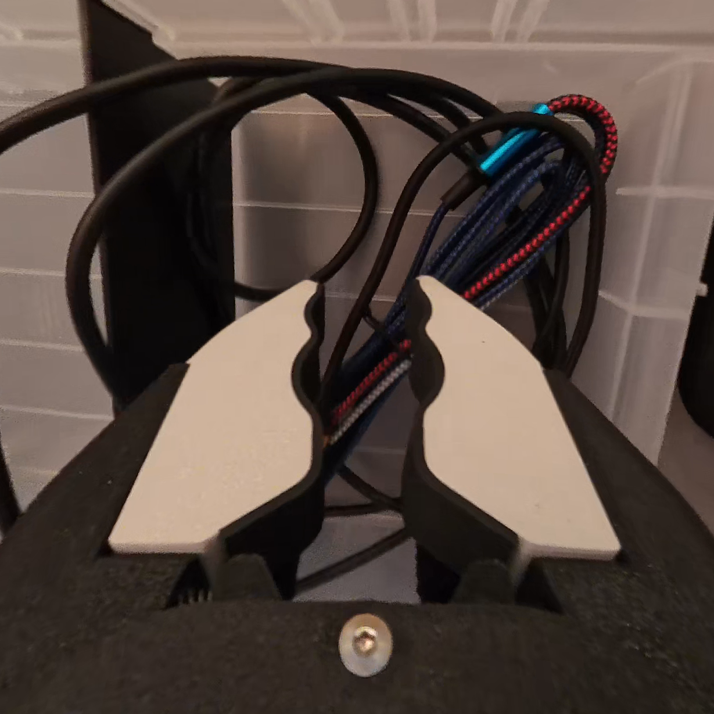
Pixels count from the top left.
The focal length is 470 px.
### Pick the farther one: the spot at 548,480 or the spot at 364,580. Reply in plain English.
My answer is the spot at 364,580.

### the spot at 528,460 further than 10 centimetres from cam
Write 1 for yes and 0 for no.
0

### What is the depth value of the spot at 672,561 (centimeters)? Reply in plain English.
Maybe 6.3 centimetres.

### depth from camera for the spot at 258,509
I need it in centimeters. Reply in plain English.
Roughly 6.9 centimetres from the viewpoint.

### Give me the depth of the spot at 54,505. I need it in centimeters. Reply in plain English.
The spot at 54,505 sits about 7.0 centimetres away.

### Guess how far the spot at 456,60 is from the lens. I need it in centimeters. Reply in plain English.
Its depth is about 11.9 centimetres.

